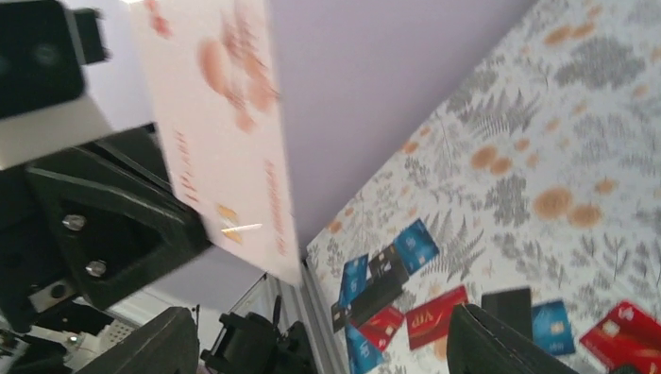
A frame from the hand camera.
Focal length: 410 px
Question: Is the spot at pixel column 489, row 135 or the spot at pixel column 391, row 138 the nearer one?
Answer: The spot at pixel column 489, row 135, by the look of it.

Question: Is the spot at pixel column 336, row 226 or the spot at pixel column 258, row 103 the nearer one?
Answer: The spot at pixel column 258, row 103, by the look of it.

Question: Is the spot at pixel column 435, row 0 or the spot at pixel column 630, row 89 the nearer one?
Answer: The spot at pixel column 630, row 89, by the look of it.

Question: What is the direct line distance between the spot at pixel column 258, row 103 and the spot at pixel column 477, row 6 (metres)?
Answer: I'd say 0.79 m.

